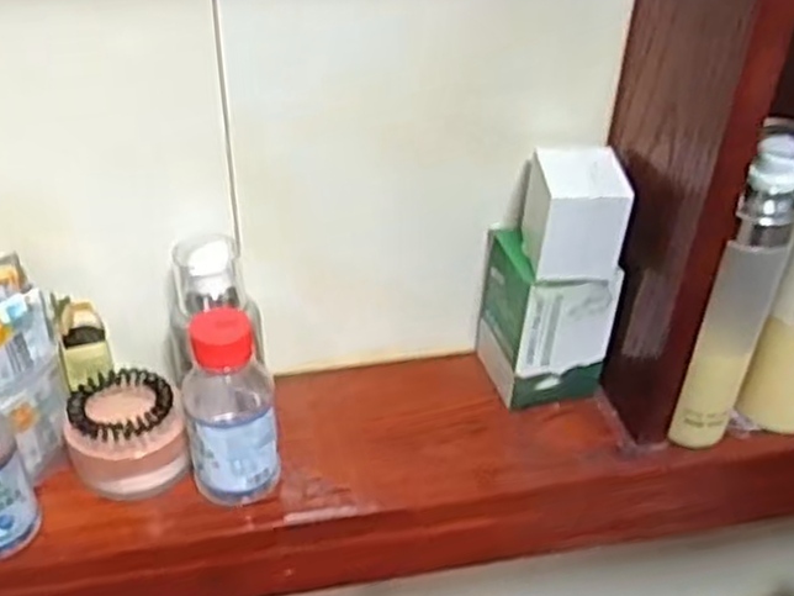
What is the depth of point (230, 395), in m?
0.434
